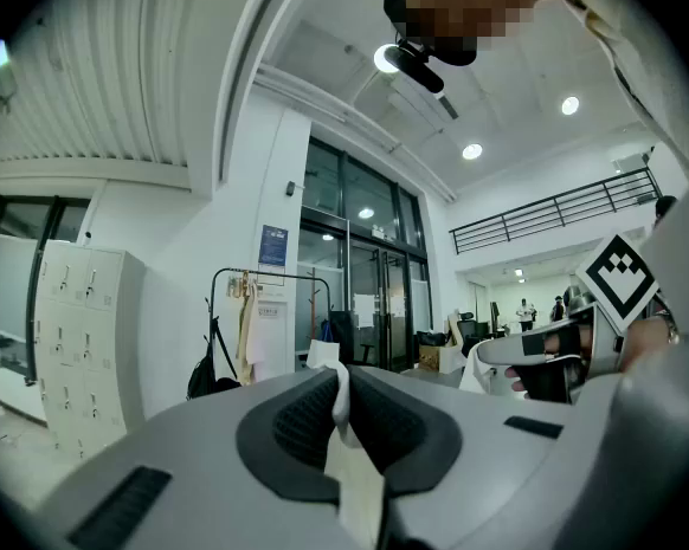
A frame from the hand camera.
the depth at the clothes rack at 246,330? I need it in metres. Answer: About 1.098 metres
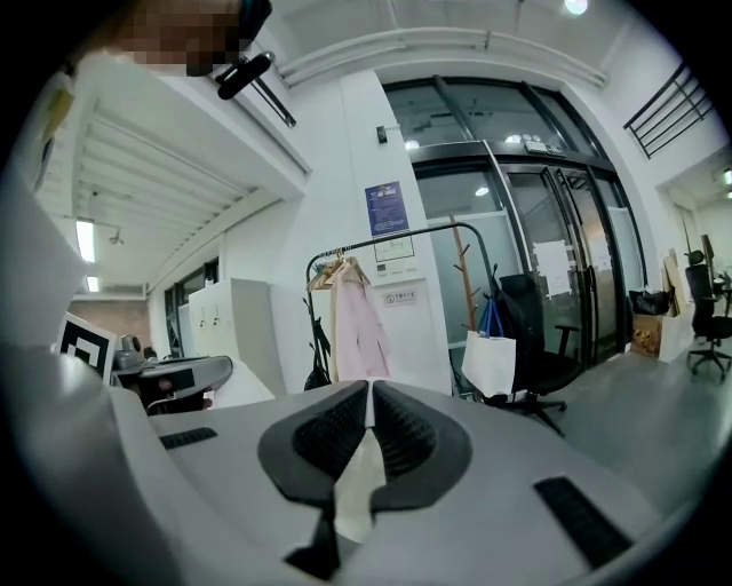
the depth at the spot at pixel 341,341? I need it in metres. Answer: About 0.729 metres
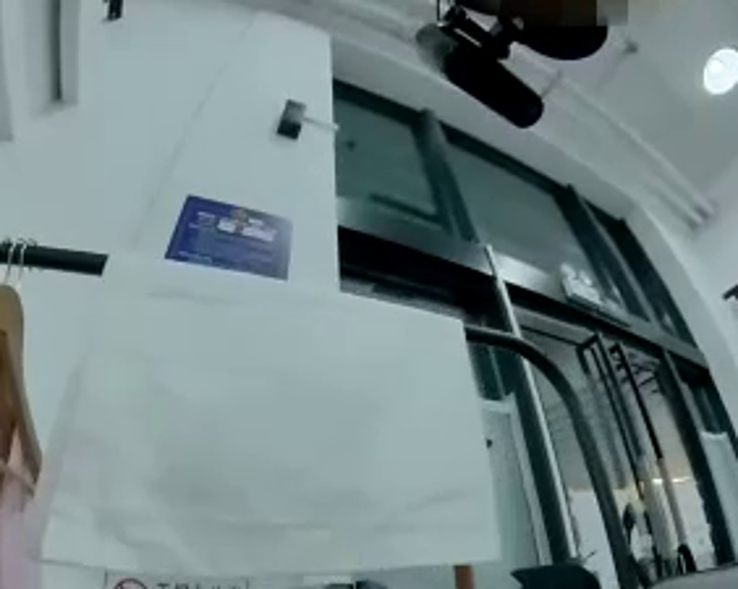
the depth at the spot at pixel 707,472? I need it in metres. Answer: About 1.958 metres
